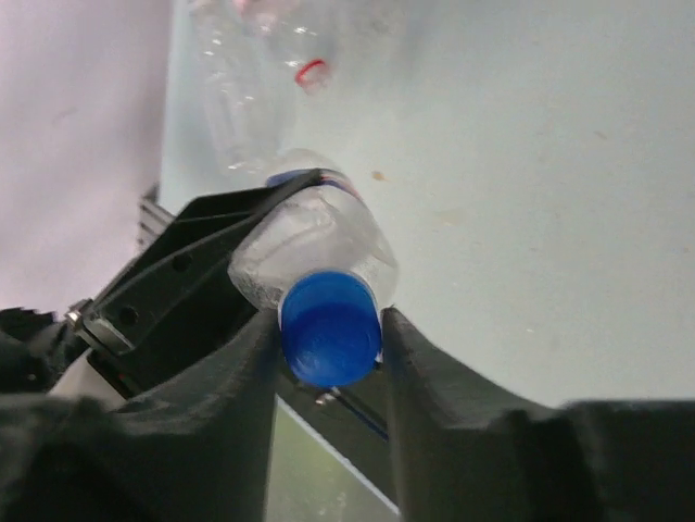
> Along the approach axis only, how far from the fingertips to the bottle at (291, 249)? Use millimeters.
About 37 mm along the axis.
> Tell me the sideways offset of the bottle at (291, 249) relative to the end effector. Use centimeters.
Best guess: 1.5 cm to the left.
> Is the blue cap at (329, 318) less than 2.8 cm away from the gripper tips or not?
Yes.
